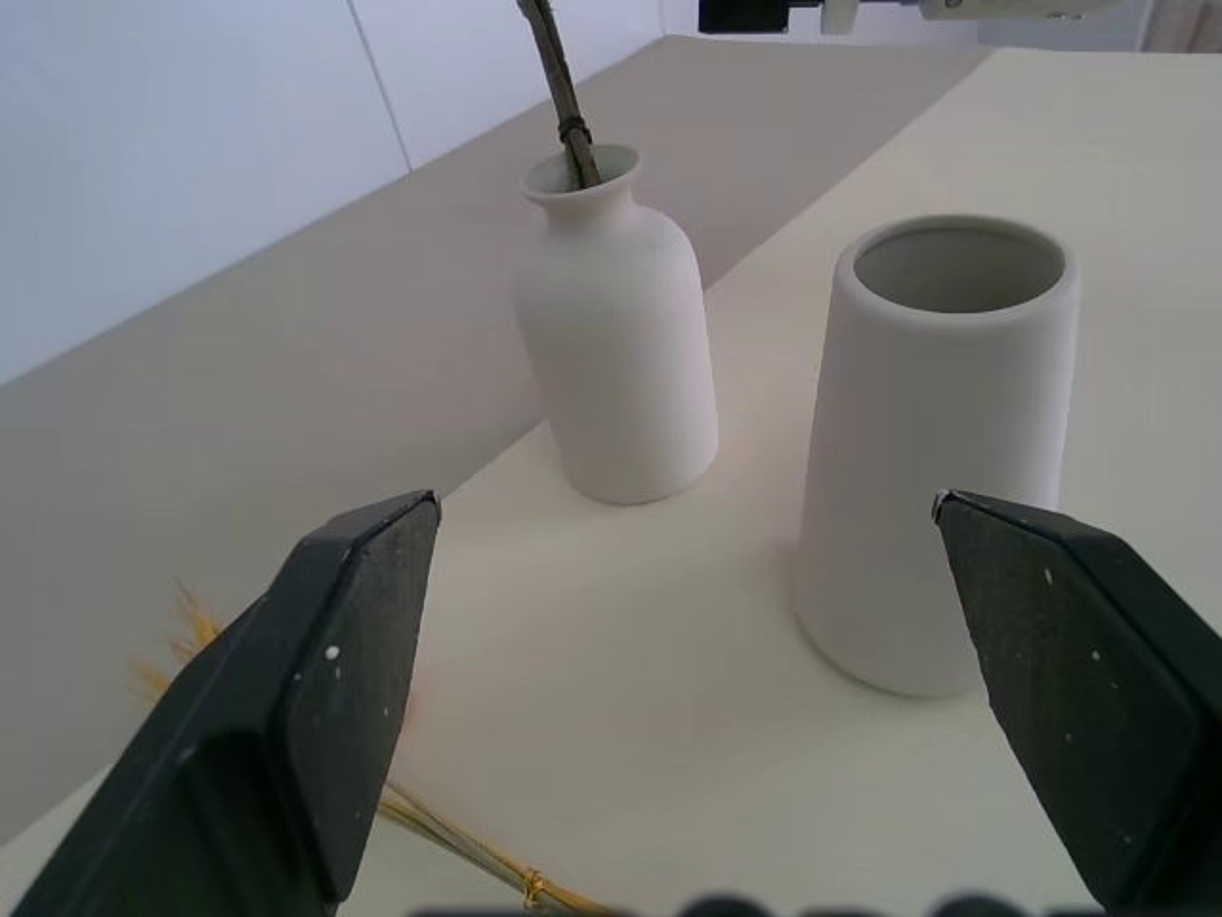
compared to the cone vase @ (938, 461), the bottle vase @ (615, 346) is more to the left in this shot.
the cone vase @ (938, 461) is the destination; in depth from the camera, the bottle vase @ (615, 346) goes closer
